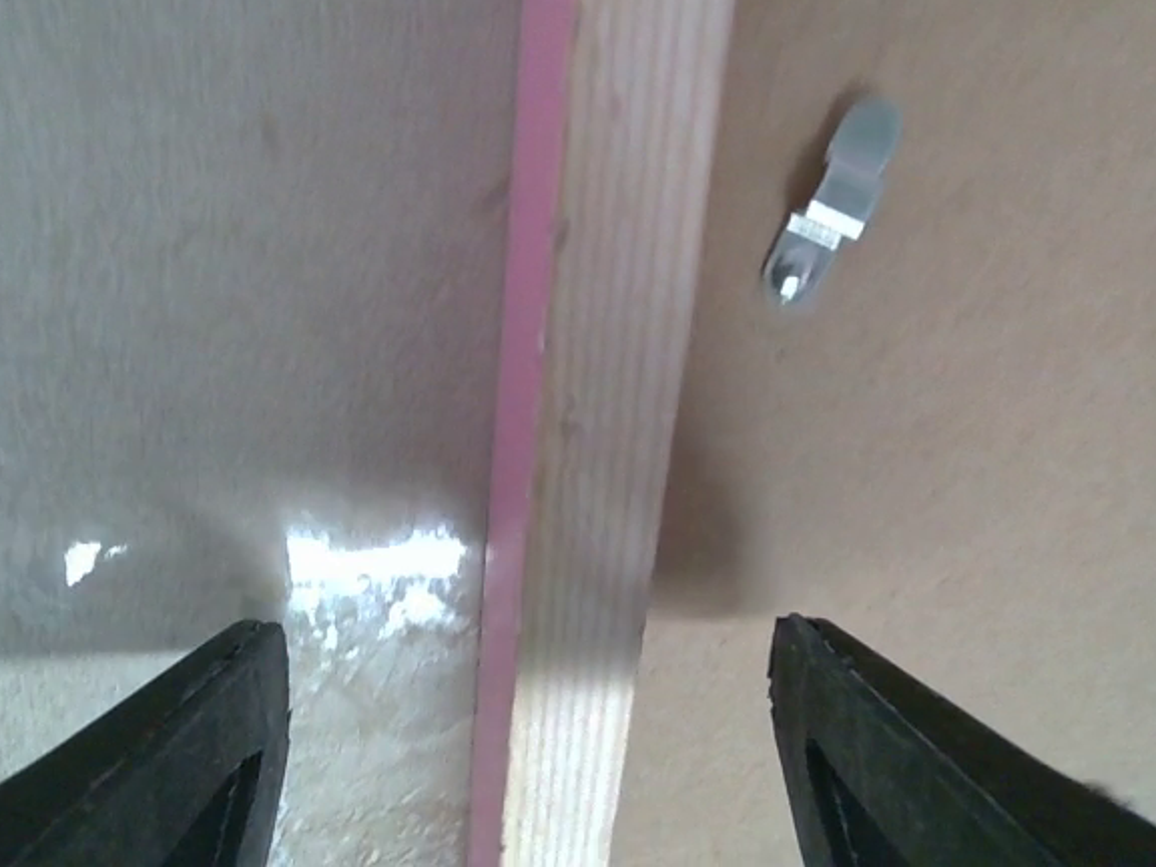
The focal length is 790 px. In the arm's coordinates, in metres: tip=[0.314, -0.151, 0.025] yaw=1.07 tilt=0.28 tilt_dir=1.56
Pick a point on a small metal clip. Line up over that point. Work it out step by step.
Small metal clip: pixel (833, 205)
Going straight down, the gripper lands at: (531, 665)
Gap right in the picture ≈ 0.042 m
Gap up in the picture ≈ 0.052 m
Picture right, in the arm's axes = (cos(yaw), sin(yaw)) = (cos(1.07), sin(1.07)) = (0.480, 0.877)
Picture up, in the arm's axes = (-sin(yaw), cos(yaw)) = (-0.877, 0.480)
Move = gap right × picture right + gap up × picture up = 0.042 × (0.480, 0.877) + 0.052 × (-0.877, 0.480) = (-0.025, 0.062) m
Goal = tip + move = (0.314, -0.151) + (-0.025, 0.062) = (0.289, -0.089) m
Length of the move = √((-0.025)² + 0.062²) = 0.067 m
Lined up before moving (within 0.02 m)? 0.067 ≥ 0.02, so no
